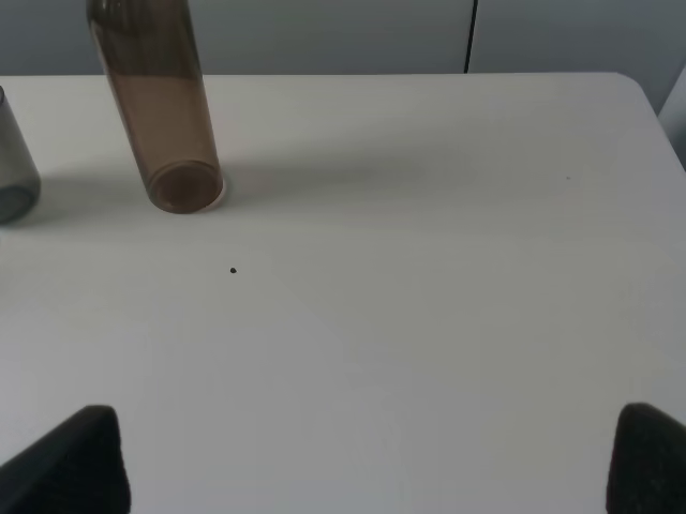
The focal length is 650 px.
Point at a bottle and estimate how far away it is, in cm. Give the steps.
Pixel: (144, 38)
Edge pixels: (118, 110), (205, 93)
Span in the image = √((205 − 118)² + (110 − 93)²) = 89 px
Physical span ≈ 5.9 cm
Distance = focal length × physical span ÷ span in the image = 650 × 5.9 ÷ 89 = 43.1 cm
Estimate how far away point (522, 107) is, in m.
0.636
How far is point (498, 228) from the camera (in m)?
0.522
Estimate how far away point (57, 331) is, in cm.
45.0
